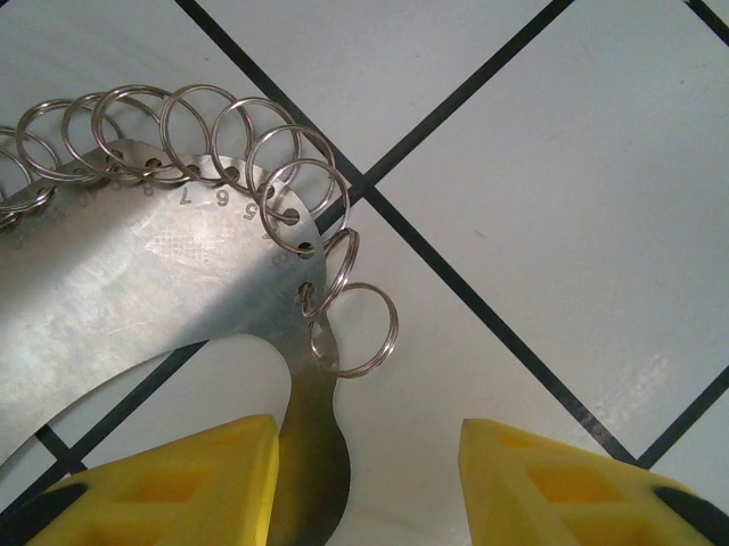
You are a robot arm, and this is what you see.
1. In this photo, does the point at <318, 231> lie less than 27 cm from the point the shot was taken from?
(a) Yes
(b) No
(a)
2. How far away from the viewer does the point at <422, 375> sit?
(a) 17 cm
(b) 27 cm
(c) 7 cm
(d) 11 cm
(d)
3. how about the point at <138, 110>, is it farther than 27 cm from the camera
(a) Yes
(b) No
(b)
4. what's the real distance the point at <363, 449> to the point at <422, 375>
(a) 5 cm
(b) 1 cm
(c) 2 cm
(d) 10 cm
(c)
